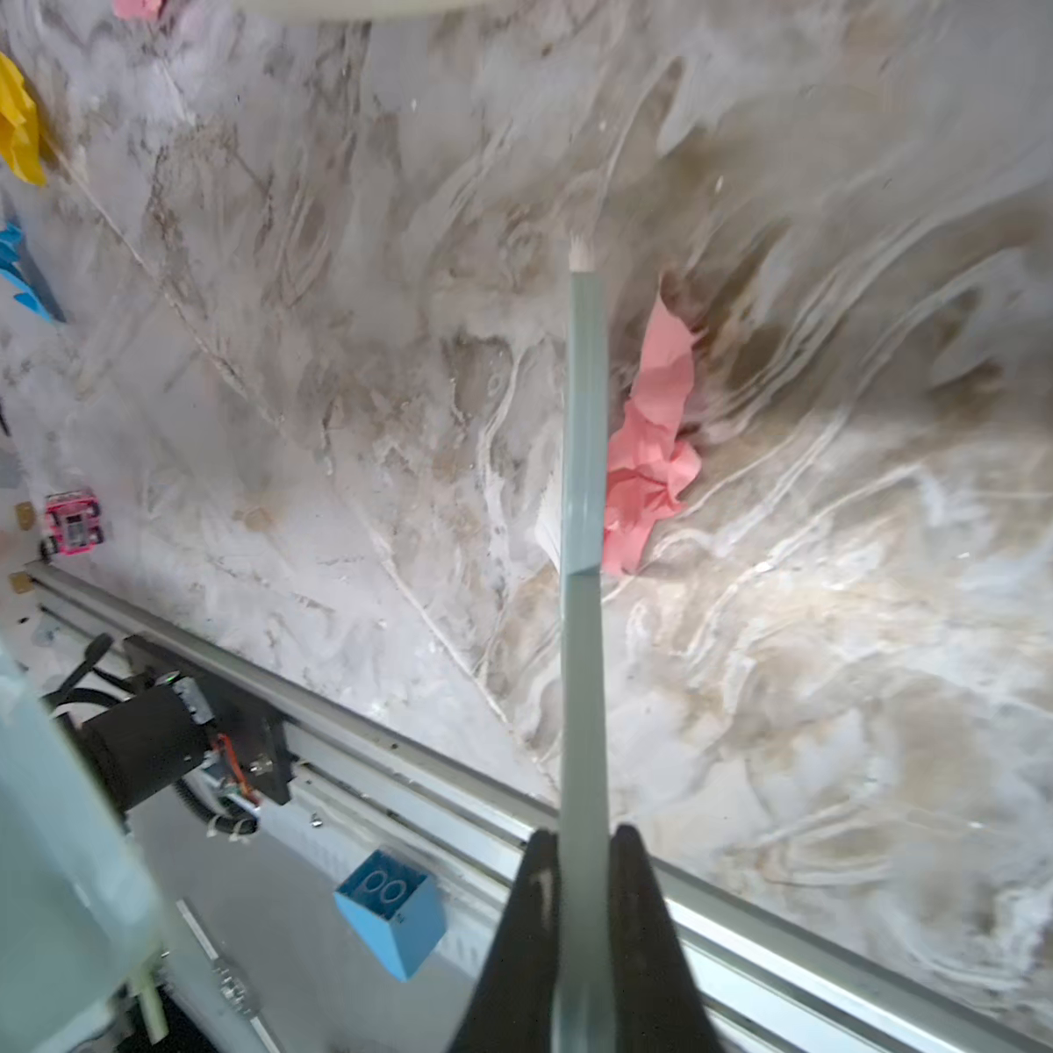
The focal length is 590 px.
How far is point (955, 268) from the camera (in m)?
0.139
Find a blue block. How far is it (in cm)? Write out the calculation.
Location: (389, 893)
Endpoints: (357, 869), (433, 949)
Span in pixels = sqrt((433 - 357)**2 + (949 - 869)**2) = 110 px
Real span ~ 6.1 cm
Distance = focal length * real span / span in pixels = 590 * 6.1 / 110 = 32.7 cm
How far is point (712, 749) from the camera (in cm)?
21.4
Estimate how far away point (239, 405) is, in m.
0.311
